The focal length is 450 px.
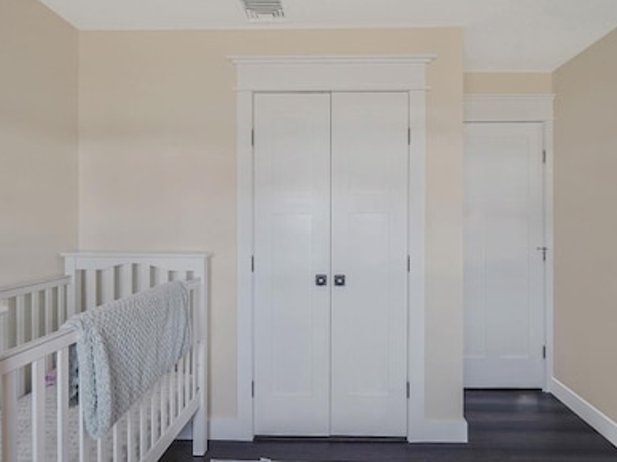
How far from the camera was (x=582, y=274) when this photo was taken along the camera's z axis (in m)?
2.62

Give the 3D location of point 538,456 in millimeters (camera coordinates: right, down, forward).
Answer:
(1154, 1127, 2228)

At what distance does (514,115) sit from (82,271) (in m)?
2.84

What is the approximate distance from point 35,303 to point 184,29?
5.15 ft

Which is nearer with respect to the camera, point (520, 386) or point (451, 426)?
point (451, 426)

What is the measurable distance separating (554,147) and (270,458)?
102 inches

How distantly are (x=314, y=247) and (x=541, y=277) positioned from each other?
1.68 meters

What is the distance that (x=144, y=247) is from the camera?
2.54 m

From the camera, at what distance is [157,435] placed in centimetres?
190

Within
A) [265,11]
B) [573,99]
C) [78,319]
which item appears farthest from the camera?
[573,99]

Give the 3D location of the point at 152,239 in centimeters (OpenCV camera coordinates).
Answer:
(-85, 4, 254)

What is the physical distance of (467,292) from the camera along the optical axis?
3083 mm

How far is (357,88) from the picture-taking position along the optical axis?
2391mm

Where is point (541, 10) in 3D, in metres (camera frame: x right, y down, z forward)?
(1.14, -1.08, 2.10)

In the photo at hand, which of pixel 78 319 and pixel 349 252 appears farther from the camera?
pixel 349 252

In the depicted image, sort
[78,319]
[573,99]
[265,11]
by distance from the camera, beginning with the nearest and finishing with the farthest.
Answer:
[78,319] < [265,11] < [573,99]

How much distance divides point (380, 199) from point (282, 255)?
0.61m

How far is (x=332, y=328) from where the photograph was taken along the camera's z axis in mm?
2469

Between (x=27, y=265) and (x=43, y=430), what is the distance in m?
1.19

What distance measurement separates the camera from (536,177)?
3005mm

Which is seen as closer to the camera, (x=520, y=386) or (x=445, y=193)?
(x=445, y=193)

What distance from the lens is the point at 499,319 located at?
3.08 meters

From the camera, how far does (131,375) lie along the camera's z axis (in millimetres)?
1572
